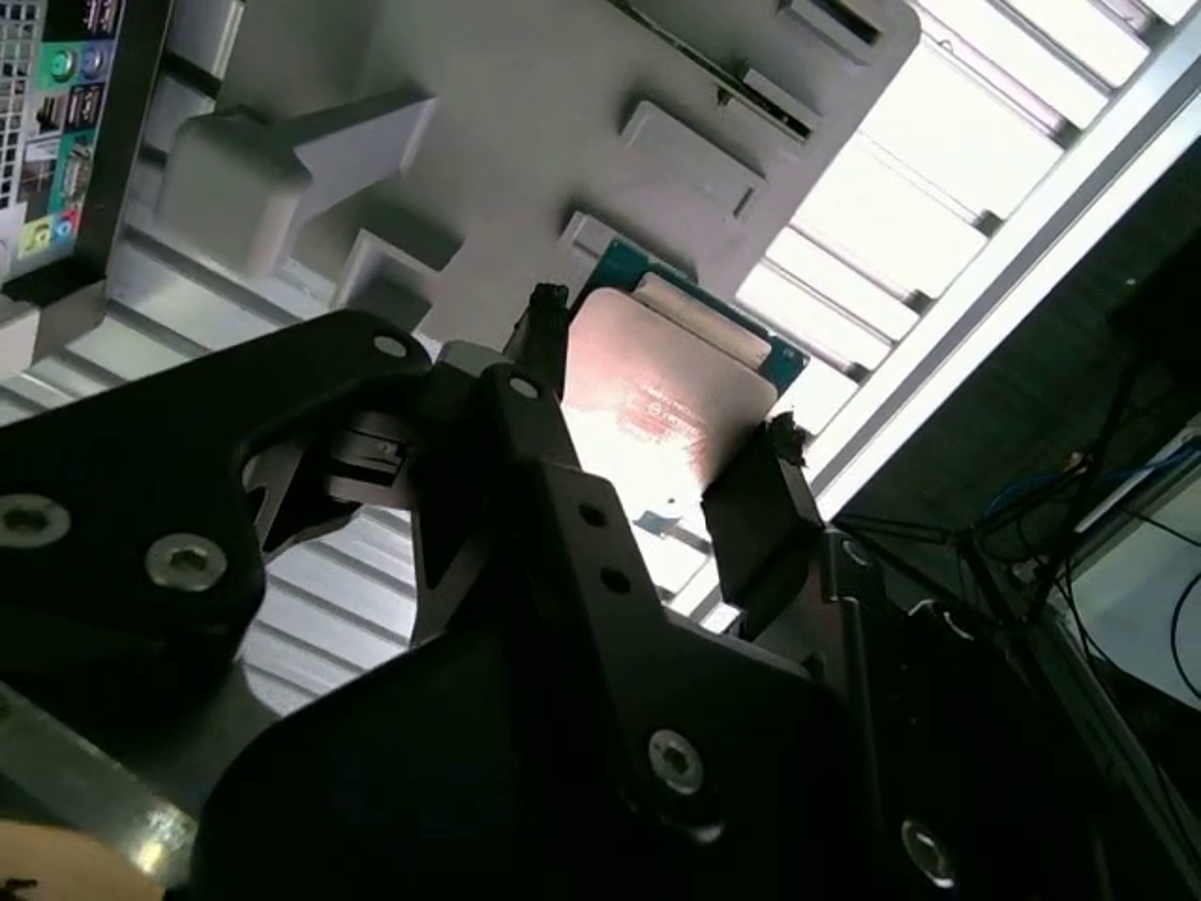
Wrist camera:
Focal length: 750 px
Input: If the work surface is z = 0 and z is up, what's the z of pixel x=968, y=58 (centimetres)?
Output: 0.0 cm
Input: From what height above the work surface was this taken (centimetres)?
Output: 31.6 cm
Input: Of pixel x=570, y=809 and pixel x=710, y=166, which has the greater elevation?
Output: pixel x=570, y=809
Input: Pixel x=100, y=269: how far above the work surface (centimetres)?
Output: 1.7 cm
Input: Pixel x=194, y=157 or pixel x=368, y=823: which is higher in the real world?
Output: pixel x=368, y=823
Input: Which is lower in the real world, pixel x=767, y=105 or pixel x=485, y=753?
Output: pixel x=767, y=105
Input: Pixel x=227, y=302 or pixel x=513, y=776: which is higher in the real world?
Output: pixel x=513, y=776
